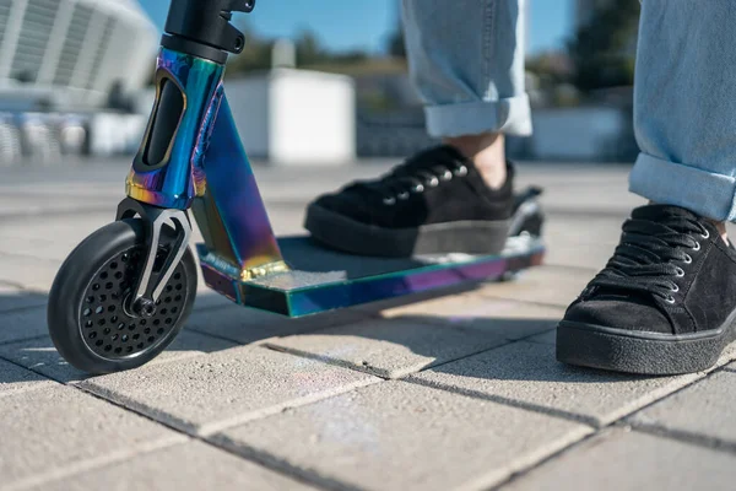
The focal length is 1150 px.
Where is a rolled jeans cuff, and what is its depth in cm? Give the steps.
Position in the image: (480, 118)
Edge pixels: (427, 120), (530, 114)
Size in the image = sqrt((530 - 427)**2 + (120 - 114)**2) = 103 px
Actual size ~ 12.6 cm
Distance from the camera = focal length * actual size / size in the image = 1150 * 12.6 / 103 = 140.7 cm
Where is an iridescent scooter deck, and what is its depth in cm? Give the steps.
Position in the image: (360, 275)
Edge pixels: (207, 285), (541, 260)
Size in the image = sqrt((541 - 207)**2 + (285 - 260)**2) = 335 px
Actual size ~ 38.1 cm
Distance from the camera = focal length * actual size / size in the image = 1150 * 38.1 / 335 = 130.8 cm
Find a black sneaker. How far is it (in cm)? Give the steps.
Position in the image: (417, 210)
Edge pixels: (304, 225), (513, 200)
Size in the image = sqrt((513 - 304)**2 + (225 - 200)**2) = 210 px
Actual size ~ 25.4 cm
Distance from the camera = focal length * actual size / size in the image = 1150 * 25.4 / 210 = 139.1 cm
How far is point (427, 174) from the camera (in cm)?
140.3
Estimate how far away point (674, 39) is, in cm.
114.3
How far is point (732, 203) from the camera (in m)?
1.12
